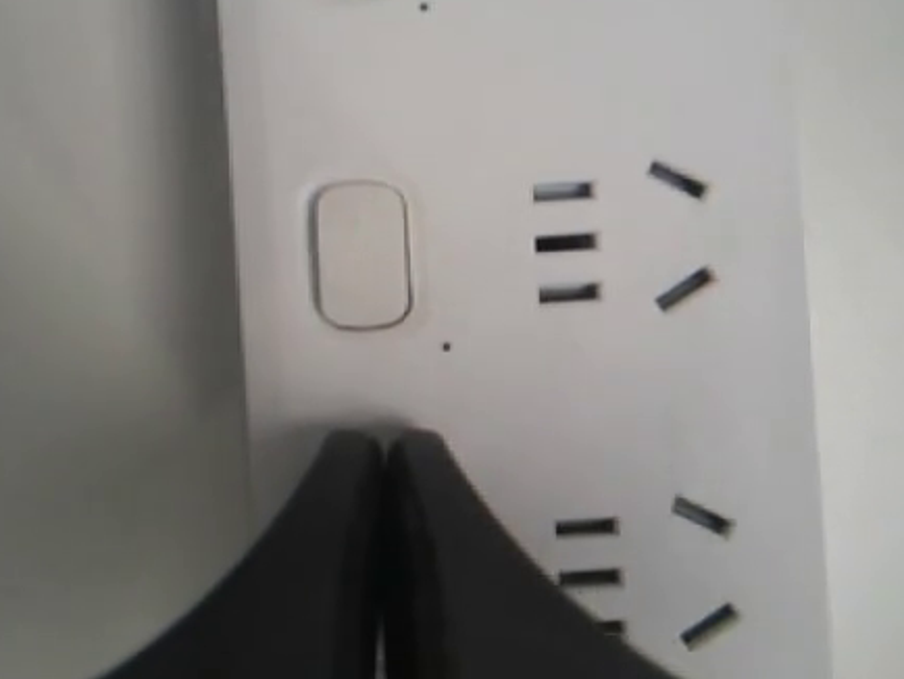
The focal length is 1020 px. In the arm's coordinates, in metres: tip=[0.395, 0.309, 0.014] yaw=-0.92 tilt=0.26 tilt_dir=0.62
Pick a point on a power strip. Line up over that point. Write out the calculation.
Power strip: pixel (507, 28)
Going straight down, the gripper lands at: (372, 482)
Error right in the picture: about 0.014 m
Error up in the picture: about 0.063 m
Picture right, in the arm's axes = (cos(yaw), sin(yaw)) = (cos(-0.92), sin(-0.92)) = (0.606, -0.796)
Picture up, in the arm's axes = (-sin(yaw), cos(yaw)) = (0.796, 0.606)
Move = error right * picture right + error up * picture up = 0.014 * (0.606, -0.796) + 0.063 * (0.796, 0.606) = (0.059, 0.027) m
Target = tip + move = (0.395, 0.309) + (0.059, 0.027) = (0.454, 0.336) m
Distance to move = sqrt(0.059^2 + 0.027^2) = 0.065 m
Lined up to begin with (within 0.02 m)? 0.065 >= 0.02, so no
